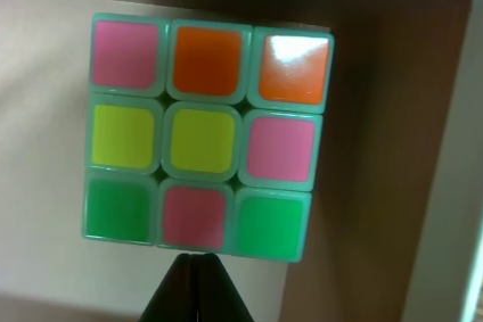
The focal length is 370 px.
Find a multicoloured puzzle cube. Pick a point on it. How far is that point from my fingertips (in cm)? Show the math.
Where the fingertips would meet: pixel (190, 275), depth: about 9.5 cm
Multicoloured puzzle cube: pixel (209, 88), depth: about 8.4 cm
Forward = object depth - fingertip depth = 8.4 - 9.5 = -1.1 cm
Right of the fingertips: about 0.4 cm
Down from the fingertips: about -4.7 cm
Total distance = sqrt(forward^2 + right^2 + down^2) = sqrt((-1.1)^2 + 0.4^2 + (-4.7)^2) = 4.8 cm
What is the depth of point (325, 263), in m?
0.12
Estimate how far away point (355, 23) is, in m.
0.12
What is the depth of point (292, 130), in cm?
8.5
